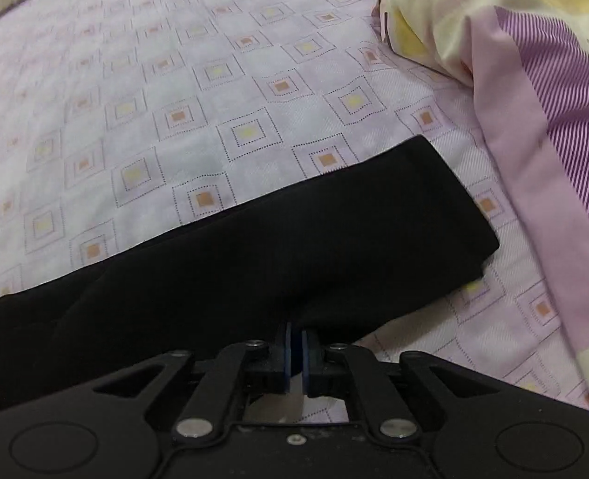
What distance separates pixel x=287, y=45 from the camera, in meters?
0.294 m
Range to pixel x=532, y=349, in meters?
0.166 m
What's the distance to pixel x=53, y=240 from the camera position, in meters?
0.207 m
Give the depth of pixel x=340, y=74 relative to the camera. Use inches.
10.7 in
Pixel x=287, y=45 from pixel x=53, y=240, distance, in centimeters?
26.5 cm
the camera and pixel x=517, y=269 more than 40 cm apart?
No
